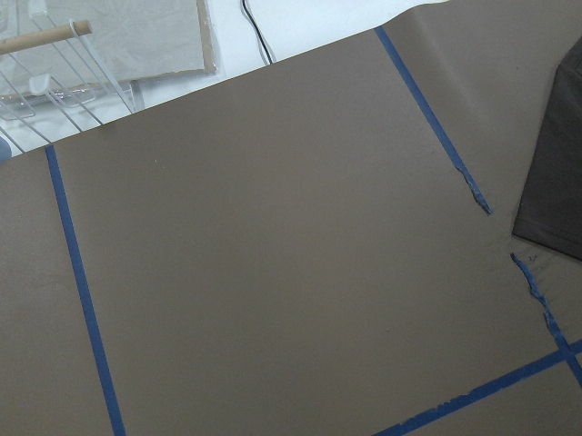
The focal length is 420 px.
Let me know whether the spot at column 519, row 289 is farther from the camera than 0.8 metres.
A. No
B. Yes
A
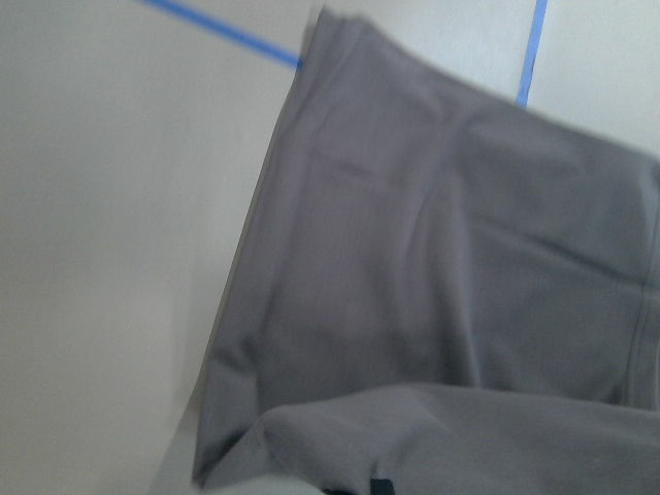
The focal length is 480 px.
Let me know whether the spot at column 283, row 253 is farther from the camera than 0.1 metres.
A. Yes
B. No
A
